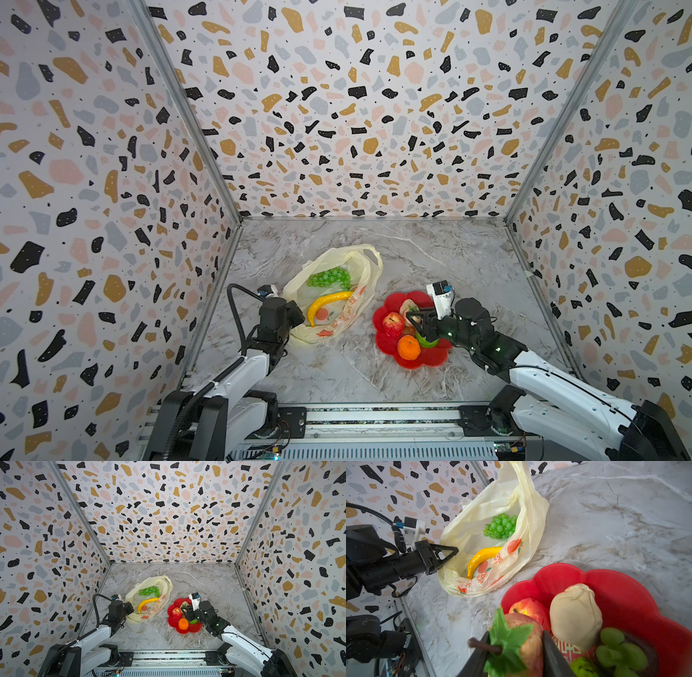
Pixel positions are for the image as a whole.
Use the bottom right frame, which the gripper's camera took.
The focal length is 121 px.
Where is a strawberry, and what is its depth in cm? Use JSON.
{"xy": [531, 644], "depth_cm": 7.5}
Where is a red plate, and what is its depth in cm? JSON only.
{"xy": [608, 588], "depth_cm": 17.9}
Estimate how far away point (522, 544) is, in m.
0.281
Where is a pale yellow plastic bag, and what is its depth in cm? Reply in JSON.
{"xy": [496, 502], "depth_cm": 32.7}
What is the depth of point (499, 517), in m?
0.370
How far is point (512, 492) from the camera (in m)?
0.312
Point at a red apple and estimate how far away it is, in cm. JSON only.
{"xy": [530, 608], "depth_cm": 17.9}
